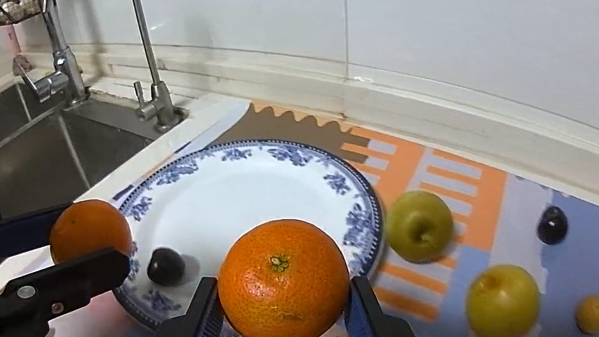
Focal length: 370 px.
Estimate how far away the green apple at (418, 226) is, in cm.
25.0
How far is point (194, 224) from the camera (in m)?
0.298
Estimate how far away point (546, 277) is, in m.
0.221
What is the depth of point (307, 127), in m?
0.395
